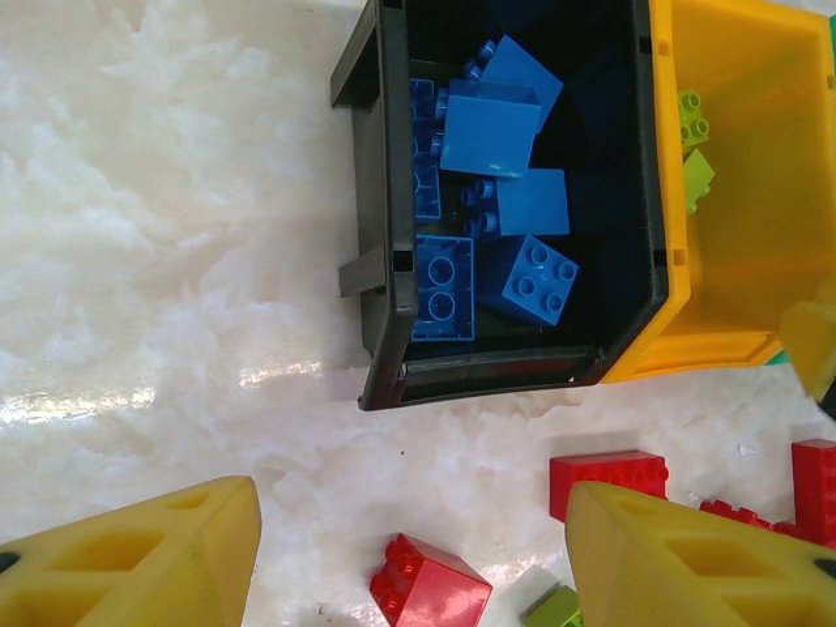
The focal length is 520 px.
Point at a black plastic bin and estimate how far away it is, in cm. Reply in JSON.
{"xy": [593, 42], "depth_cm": 23.2}
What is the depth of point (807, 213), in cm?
26.2
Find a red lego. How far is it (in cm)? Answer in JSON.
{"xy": [425, 587], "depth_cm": 21.9}
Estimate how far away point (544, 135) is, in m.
0.269
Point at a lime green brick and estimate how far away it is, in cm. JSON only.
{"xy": [695, 127], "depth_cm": 29.4}
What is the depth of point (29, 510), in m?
0.196
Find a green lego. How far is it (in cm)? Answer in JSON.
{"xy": [698, 170], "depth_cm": 28.0}
